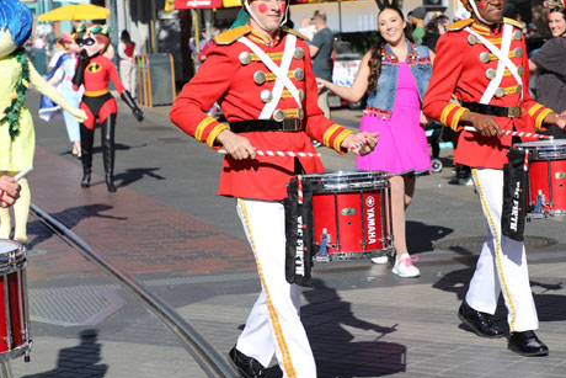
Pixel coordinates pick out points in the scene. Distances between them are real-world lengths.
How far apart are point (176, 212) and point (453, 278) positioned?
4828mm

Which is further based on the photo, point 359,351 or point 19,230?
point 19,230

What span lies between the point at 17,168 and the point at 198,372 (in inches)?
184

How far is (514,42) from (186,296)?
3.08 metres

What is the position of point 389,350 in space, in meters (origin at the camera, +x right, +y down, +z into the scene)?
(0.58, 0.88, 7.89)

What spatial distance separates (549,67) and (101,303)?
254 inches

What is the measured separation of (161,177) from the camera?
17.8m

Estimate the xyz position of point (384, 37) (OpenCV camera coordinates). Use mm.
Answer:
(755, -1127, 10656)

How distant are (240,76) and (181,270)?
4448 mm

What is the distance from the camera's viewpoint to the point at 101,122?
16346mm

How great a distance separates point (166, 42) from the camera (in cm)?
4797

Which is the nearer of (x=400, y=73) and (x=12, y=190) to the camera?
(x=12, y=190)

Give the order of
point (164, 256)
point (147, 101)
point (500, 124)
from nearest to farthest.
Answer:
1. point (500, 124)
2. point (164, 256)
3. point (147, 101)

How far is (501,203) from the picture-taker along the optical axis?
763 cm

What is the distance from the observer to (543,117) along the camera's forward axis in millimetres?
7816

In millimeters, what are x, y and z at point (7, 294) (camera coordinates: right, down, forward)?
(-899, 346, 4658)

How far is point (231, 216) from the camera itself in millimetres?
13846

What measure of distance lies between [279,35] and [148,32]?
146ft

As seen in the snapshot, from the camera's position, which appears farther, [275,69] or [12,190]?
[275,69]

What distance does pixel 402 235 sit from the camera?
33.2 feet

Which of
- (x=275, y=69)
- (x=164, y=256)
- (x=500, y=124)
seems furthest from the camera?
(x=164, y=256)

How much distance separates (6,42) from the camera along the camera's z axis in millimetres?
11730

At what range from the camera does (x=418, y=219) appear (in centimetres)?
1318
